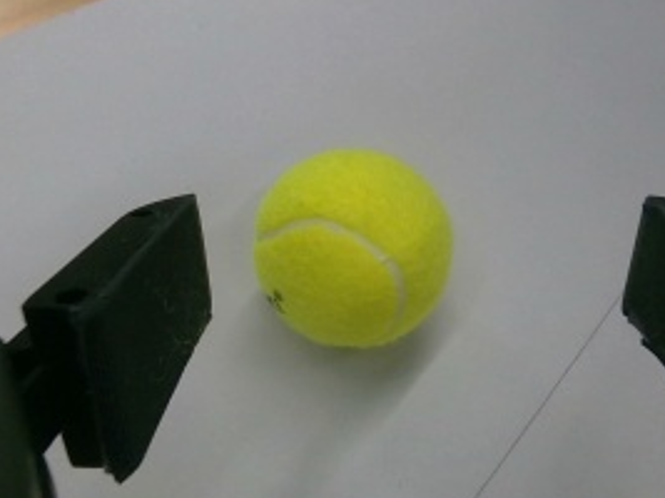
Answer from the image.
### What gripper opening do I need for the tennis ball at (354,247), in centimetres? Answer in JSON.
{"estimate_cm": 6.2}

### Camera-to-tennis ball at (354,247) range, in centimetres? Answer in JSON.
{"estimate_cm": 15.4}

